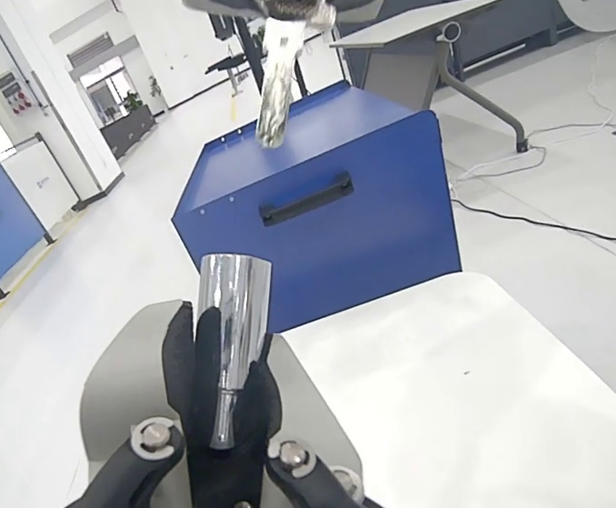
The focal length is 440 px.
**The chrome cylinder at [233, 332] is how far from the key at [275, 82], in m? Just the number.**
0.066

**From the camera, how far is the key at [275, 82], in m? Just the number.**
0.123

**What is the distance between the camera and the surface at [478, 260], in m? Just the number.**
1.837

